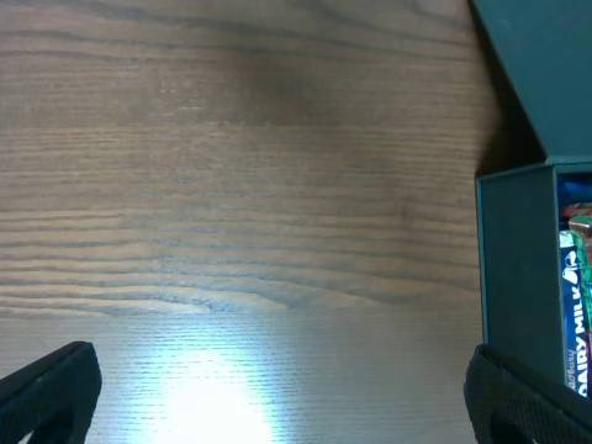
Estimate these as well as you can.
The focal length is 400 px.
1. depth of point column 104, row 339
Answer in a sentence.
Its depth is about 295 mm.
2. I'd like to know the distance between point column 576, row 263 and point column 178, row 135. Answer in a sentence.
That's roughly 289 mm.
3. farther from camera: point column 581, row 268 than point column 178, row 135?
No.
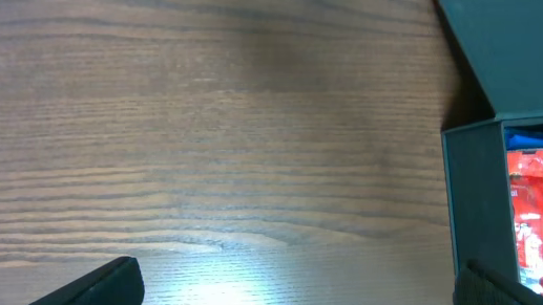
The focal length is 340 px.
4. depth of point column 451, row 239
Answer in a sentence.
Its depth is about 316 mm.
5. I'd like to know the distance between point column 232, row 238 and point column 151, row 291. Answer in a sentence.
That's roughly 84 mm.
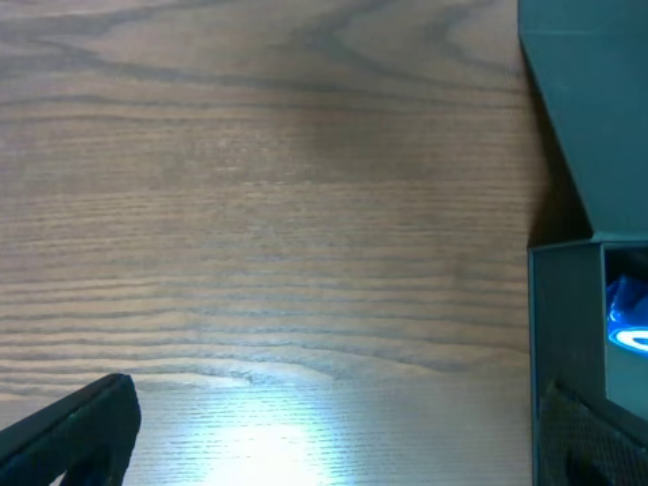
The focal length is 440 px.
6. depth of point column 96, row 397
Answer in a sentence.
Its depth is about 83 mm.
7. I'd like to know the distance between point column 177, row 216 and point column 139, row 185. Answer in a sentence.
That's roughly 36 mm.
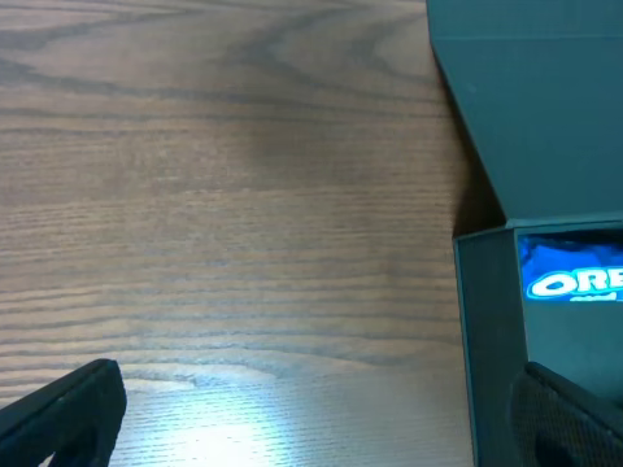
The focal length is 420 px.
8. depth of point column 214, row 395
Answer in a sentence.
Its depth is about 308 mm.
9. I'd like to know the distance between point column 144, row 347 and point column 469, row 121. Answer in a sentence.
That's roughly 288 mm.
